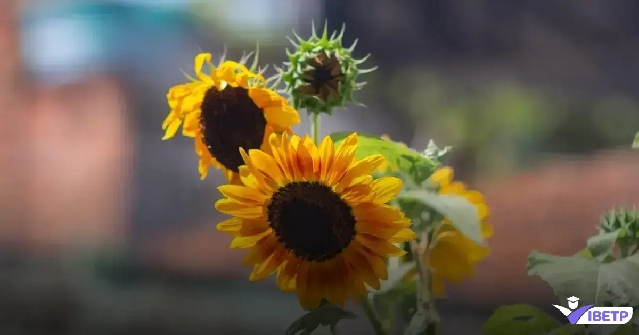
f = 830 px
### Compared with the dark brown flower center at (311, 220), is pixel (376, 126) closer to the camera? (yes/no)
no

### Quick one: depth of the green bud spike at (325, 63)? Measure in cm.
54.0

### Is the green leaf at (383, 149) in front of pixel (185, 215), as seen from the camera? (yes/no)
yes

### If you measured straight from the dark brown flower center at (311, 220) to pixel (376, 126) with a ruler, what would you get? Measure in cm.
15.6

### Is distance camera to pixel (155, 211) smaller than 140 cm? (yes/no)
yes

